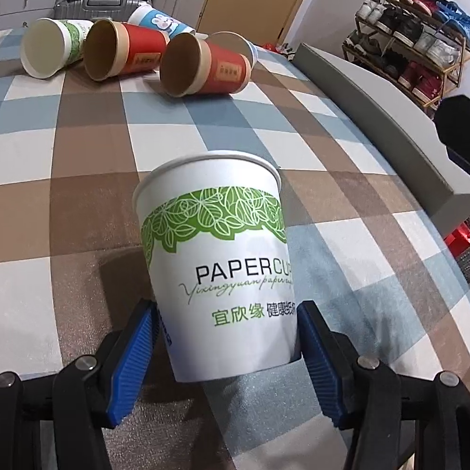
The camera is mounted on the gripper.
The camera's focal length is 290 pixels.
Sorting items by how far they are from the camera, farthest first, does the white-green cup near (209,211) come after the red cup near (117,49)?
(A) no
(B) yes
B
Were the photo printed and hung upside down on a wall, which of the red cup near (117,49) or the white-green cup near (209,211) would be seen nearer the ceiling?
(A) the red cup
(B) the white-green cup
B
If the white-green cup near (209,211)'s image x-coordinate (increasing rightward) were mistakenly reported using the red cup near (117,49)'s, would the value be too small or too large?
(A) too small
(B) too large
A
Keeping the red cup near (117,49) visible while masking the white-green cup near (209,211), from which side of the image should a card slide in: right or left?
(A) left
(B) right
B
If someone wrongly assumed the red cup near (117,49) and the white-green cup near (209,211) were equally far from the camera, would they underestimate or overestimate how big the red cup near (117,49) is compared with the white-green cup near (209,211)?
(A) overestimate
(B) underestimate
B
